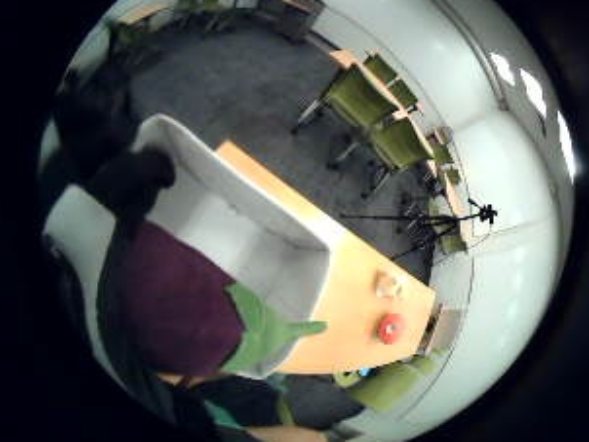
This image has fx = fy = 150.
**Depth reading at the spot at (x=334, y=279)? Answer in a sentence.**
The spot at (x=334, y=279) has a depth from the camera of 34.9 cm.

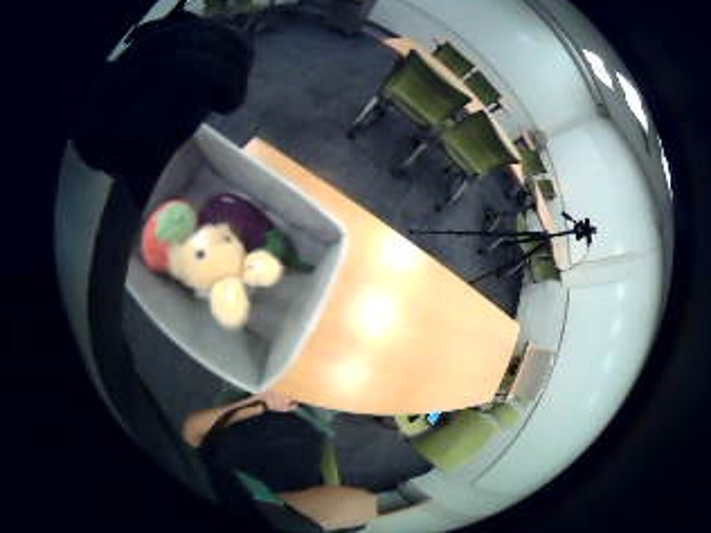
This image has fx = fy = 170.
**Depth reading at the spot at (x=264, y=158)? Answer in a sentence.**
The spot at (x=264, y=158) has a depth from the camera of 32.8 cm.

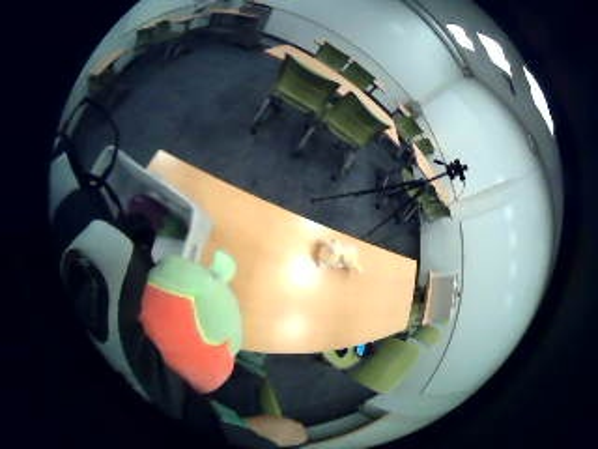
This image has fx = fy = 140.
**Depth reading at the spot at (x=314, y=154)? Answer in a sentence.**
The spot at (x=314, y=154) has a depth from the camera of 159.0 cm.

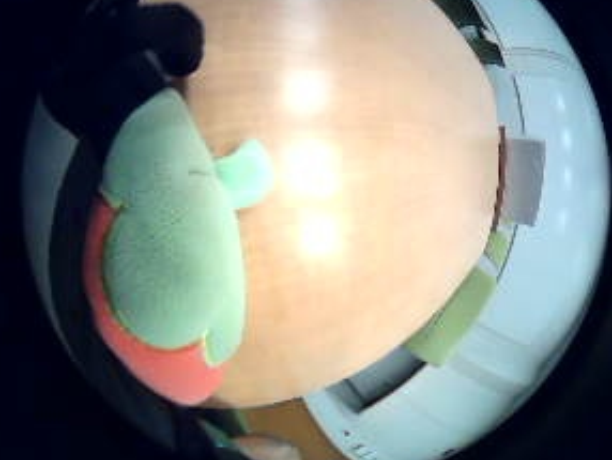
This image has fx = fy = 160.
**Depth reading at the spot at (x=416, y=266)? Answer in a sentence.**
The spot at (x=416, y=266) has a depth from the camera of 9.5 cm.

